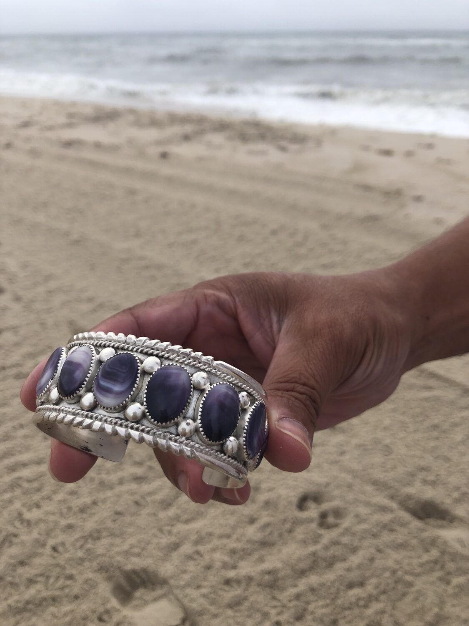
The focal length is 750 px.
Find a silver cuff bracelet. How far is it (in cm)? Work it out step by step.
Position in the image: (153, 403)
Edges: (41, 377), (267, 431)
Span in the image = √((267 − 41)² + (431 − 377)²) = 232 px
Real span ≈ 6.6 cm
Distance from the camera = focal length × real span / span in the image = 750 × 6.6 / 232 = 21.3 cm
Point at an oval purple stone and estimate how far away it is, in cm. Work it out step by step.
Position in the image: (219, 412)
Edges: (213, 442), (225, 382)
Span in the image = √((225 − 213)² + (442 − 382)²) = 61 px
Real span ≈ 1.7 cm
Distance from the camera = focal length × real span / span in the image = 750 × 1.7 / 61 = 20.9 cm
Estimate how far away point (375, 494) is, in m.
0.29
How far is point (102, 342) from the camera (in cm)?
22.1
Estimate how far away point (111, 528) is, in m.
0.27
